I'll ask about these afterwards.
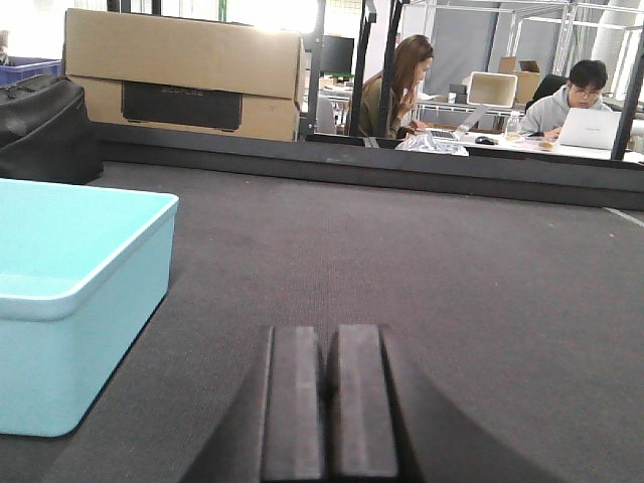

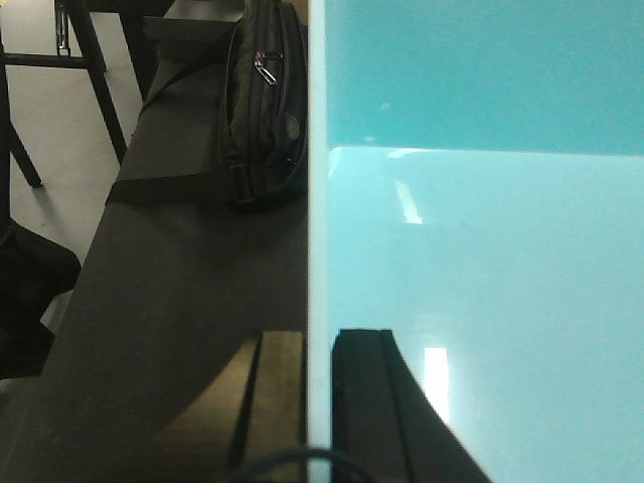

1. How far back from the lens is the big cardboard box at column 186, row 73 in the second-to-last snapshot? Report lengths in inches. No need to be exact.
39 inches.
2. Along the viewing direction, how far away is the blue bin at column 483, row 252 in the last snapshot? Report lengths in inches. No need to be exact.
8 inches.
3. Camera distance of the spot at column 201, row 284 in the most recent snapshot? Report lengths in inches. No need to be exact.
21 inches.
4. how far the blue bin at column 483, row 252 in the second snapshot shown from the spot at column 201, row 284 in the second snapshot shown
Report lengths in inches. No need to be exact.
15 inches.
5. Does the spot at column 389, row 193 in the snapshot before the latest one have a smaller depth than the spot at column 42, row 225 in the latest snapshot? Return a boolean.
True
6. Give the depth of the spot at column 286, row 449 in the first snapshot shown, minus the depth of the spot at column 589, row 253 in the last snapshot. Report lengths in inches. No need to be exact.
-5 inches.
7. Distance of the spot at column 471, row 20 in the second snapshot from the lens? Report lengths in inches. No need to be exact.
8 inches.
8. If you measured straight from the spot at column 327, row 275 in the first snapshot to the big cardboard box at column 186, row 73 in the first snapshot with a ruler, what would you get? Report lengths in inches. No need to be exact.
24 inches.
